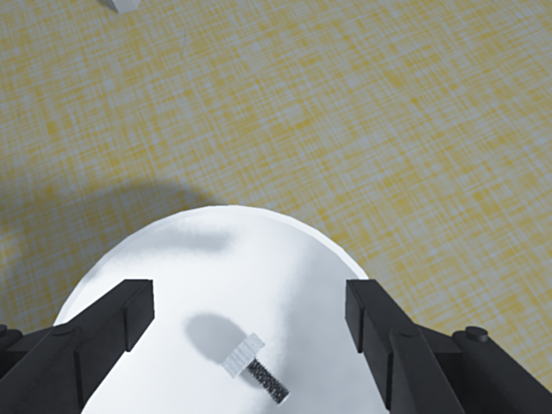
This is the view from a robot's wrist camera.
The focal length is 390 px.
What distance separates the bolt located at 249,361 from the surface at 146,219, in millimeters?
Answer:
91 mm.
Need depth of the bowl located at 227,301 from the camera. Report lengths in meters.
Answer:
0.182 m.
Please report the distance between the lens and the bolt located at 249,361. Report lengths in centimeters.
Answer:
16.1 cm.
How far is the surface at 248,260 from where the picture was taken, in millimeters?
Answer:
180 mm.
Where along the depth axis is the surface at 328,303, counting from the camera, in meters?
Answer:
0.170 m.
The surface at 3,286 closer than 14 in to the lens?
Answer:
Yes.
